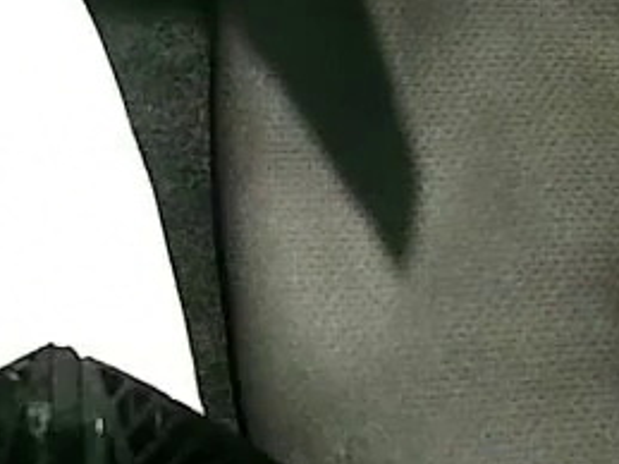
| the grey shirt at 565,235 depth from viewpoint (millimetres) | 169 |
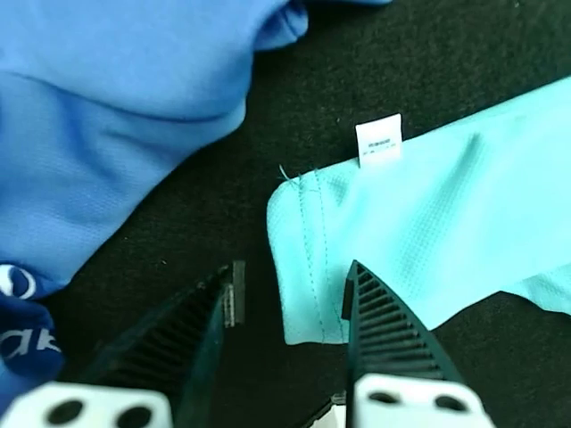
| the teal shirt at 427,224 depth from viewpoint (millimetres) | 161 |
